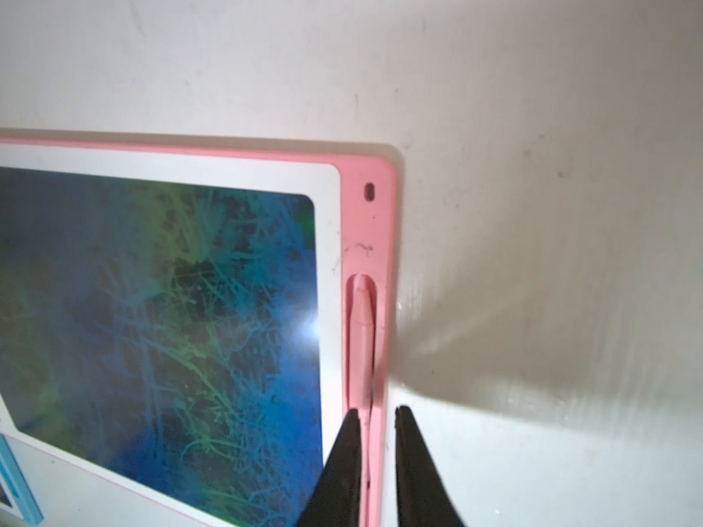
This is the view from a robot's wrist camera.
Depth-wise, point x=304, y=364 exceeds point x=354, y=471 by 4.0cm.
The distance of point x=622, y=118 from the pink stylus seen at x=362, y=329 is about 8.4cm.
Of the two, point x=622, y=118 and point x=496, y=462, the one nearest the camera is point x=622, y=118.
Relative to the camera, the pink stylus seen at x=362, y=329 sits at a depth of 9.7cm.
